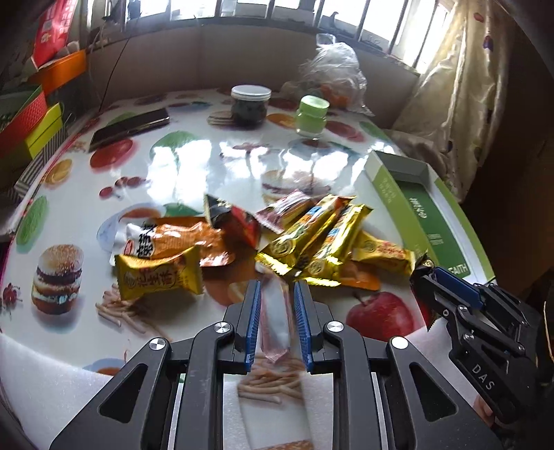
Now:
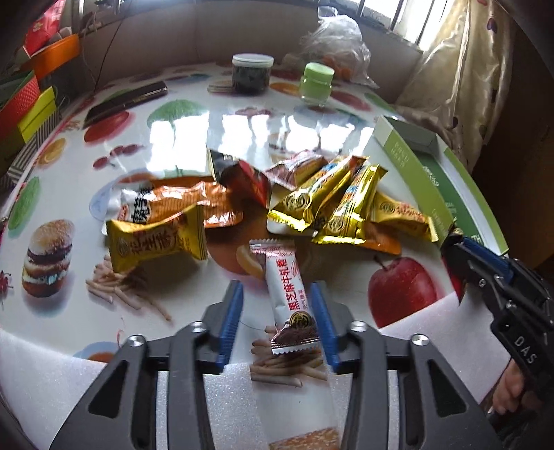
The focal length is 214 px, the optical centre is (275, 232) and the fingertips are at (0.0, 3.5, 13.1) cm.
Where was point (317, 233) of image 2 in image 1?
[300, 273]
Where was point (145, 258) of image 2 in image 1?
[150, 291]
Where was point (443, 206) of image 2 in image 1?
[424, 240]
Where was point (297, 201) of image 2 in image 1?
[282, 247]
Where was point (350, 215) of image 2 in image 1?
[329, 259]
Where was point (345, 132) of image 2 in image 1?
[337, 166]
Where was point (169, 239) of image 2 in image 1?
[171, 277]
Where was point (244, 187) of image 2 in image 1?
[236, 231]
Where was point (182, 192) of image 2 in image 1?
[182, 231]
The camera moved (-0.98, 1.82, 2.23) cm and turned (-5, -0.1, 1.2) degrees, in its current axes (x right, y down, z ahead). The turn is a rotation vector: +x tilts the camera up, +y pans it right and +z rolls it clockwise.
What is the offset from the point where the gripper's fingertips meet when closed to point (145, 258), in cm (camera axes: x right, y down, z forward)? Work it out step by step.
In image 1: (150, 291)
Lens distortion: too large to triangulate
Depth by eye ~ 12.4 cm
Right of the camera ~ -8.8 cm
Down from the camera ~ 1.7 cm
Offset = (right, down, depth) - fingertips = (-8.8, 1.7, 12.4) - (0.0, 3.5, 13.1) = (-8.8, -1.8, -0.7) cm
Between the fingers? no
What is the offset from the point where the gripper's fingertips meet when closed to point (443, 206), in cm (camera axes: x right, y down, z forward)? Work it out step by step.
In image 1: (424, 240)
Lens distortion: too large to triangulate
Depth by eye ~ 17.2 cm
Right of the camera ~ 17.7 cm
Down from the camera ~ -2.8 cm
Offset = (right, down, depth) - fingertips = (17.7, -2.8, 17.2) - (0.0, 3.5, 13.1) = (17.7, -6.3, 4.1) cm
Between the fingers? no
